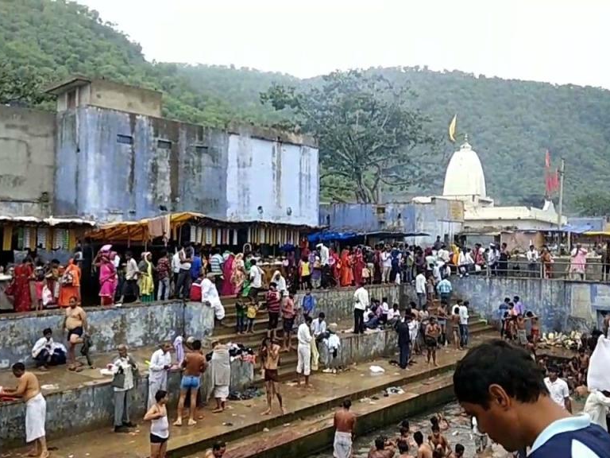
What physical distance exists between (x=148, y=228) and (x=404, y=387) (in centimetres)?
811

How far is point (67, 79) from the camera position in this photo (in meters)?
21.6

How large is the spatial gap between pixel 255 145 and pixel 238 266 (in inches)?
335

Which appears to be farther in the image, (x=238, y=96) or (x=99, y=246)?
(x=238, y=96)

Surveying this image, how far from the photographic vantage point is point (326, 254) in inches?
873

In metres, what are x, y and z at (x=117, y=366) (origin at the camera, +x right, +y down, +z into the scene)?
(-3.48, 2.56, 12.09)

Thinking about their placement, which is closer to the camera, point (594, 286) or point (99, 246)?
point (99, 246)

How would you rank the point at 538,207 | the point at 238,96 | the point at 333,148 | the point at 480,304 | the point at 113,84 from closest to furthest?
the point at 113,84
the point at 480,304
the point at 333,148
the point at 538,207
the point at 238,96

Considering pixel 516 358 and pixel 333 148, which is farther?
pixel 333 148

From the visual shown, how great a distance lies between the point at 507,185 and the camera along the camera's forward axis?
65830 mm

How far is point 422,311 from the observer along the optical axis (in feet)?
73.6

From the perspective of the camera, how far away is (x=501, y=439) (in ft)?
7.09

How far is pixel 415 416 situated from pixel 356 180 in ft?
82.1

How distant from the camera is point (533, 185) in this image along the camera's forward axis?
212 feet

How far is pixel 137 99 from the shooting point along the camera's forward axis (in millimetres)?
22925

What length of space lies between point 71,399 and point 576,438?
36.4ft

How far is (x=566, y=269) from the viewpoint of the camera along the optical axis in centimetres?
2640

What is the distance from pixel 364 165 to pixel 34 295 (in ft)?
87.8

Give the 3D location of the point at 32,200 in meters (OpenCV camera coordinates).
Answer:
(-8.53, -0.88, 20.35)

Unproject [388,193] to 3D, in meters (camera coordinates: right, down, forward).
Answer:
(7.40, -3.16, 58.59)

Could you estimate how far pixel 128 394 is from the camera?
1229 cm

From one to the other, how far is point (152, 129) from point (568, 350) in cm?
1644

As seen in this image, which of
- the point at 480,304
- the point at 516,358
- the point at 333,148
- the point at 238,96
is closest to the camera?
the point at 516,358
